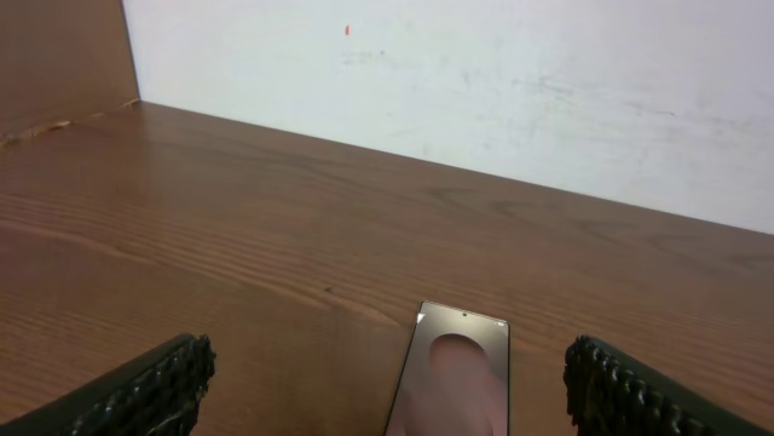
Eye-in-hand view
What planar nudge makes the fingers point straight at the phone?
4.5 centimeters to the right; 16.3 centimeters down

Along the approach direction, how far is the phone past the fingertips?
approx. 12.1 centimeters

